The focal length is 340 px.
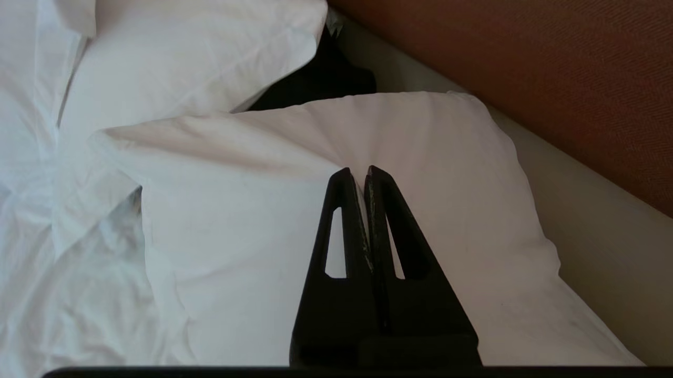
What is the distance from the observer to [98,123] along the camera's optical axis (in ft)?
1.50

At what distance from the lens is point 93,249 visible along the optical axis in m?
0.54

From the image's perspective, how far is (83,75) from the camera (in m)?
0.46

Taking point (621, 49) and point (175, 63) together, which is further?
point (175, 63)

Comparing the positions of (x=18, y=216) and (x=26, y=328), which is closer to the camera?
(x=26, y=328)

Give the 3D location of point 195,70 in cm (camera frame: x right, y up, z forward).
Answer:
(-19.0, 16.3, 45.2)

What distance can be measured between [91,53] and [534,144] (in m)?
0.61

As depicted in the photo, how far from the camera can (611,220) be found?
15.34 inches

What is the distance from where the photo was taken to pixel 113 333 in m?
0.46

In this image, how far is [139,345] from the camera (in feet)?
1.46

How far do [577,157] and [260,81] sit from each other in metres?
0.42

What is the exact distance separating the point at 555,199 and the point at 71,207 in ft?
2.11

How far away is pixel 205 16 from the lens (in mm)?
459

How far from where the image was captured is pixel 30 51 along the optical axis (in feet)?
1.44

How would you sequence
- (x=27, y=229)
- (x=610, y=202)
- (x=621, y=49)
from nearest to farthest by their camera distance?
(x=621, y=49)
(x=610, y=202)
(x=27, y=229)

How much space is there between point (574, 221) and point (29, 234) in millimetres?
827

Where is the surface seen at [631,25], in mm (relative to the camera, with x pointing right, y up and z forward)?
(232, 131, 264)

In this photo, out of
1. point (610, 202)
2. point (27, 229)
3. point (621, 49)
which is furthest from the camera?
point (27, 229)

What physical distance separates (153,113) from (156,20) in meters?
0.13

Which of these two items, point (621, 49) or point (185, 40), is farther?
point (185, 40)

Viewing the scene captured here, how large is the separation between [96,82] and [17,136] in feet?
0.59

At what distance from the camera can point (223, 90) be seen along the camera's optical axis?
46.9 cm

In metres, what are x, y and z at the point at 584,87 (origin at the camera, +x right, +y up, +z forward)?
(0.245, 0.103, 0.332)
